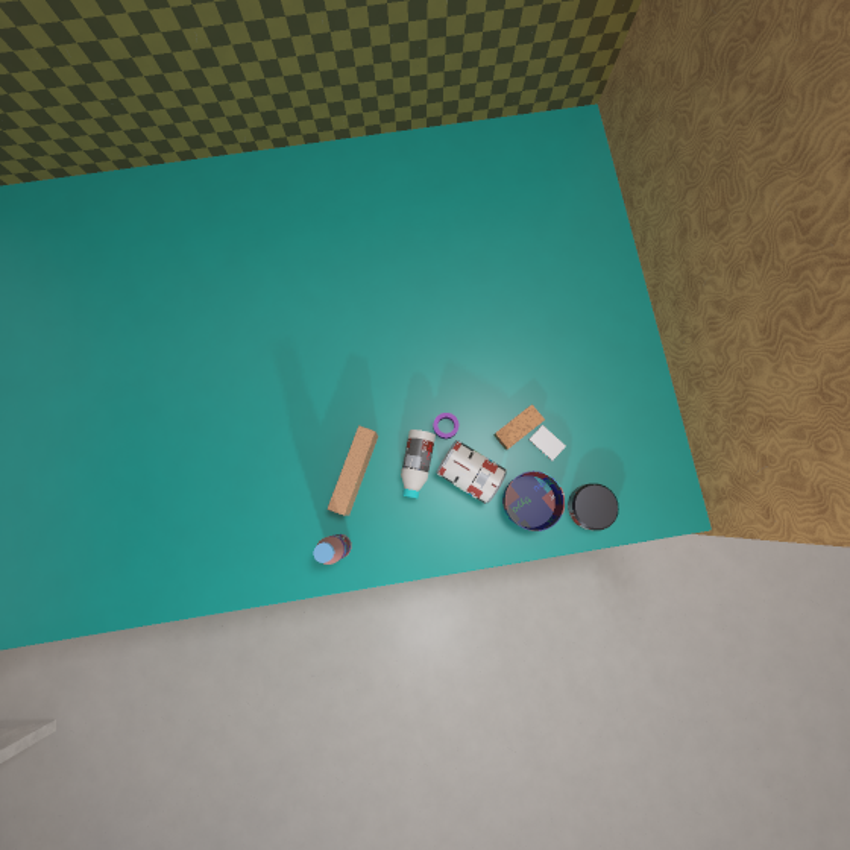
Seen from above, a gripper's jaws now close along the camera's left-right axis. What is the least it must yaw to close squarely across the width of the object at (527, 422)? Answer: approximately 51 degrees
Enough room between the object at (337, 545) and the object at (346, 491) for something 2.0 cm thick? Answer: yes
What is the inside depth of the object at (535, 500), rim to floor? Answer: approximately 4.5 cm
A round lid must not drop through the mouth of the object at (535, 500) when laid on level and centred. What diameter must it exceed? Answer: approximately 10.2 cm
